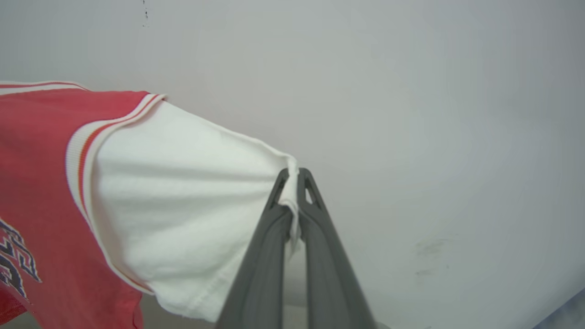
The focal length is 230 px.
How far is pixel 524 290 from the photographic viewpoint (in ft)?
2.099

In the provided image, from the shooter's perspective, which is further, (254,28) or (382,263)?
(382,263)

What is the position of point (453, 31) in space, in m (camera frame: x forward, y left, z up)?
(0.326, -0.245, 0.197)

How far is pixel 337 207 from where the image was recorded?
0.494 m

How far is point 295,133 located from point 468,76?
1.004 ft

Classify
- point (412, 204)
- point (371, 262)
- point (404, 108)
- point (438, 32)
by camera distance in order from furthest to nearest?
point (371, 262) > point (412, 204) > point (404, 108) > point (438, 32)

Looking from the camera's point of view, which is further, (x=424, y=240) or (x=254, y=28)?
(x=424, y=240)

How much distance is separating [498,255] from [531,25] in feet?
1.820

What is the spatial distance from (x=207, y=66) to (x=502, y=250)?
82.0 cm

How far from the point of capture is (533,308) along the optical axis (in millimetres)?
649

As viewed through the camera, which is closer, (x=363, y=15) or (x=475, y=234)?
(x=363, y=15)

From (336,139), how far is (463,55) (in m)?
0.239

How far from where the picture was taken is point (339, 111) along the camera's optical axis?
0.406 metres

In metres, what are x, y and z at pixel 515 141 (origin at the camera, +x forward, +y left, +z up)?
(0.433, -0.454, 0.041)

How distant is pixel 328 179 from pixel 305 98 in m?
0.172

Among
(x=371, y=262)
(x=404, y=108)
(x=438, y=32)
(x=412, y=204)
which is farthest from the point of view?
(x=371, y=262)

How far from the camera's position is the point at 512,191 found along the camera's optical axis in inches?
18.98

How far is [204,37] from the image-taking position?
35.5 cm

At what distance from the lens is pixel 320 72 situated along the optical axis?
37.9 cm

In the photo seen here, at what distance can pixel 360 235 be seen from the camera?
0.526 meters

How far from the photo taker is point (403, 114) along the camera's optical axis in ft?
1.344

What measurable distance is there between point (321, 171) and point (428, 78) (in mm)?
251

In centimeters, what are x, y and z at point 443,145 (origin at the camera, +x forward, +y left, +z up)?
(43.6, -30.0, 3.2)
